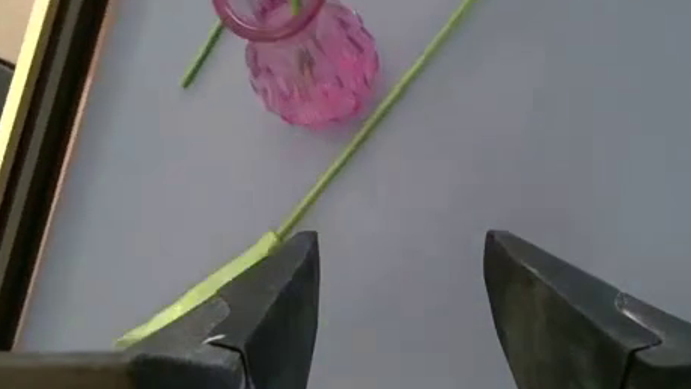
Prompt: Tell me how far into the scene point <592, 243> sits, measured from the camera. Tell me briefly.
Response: Looks like 23.7 cm.

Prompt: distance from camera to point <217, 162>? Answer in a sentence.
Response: It's about 26.4 cm away.

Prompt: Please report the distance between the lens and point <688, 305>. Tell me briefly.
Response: Maybe 23.0 cm.

